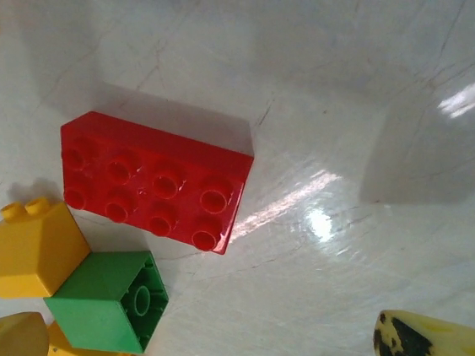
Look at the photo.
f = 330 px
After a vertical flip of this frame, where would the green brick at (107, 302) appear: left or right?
left

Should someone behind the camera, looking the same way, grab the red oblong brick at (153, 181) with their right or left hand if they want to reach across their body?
right

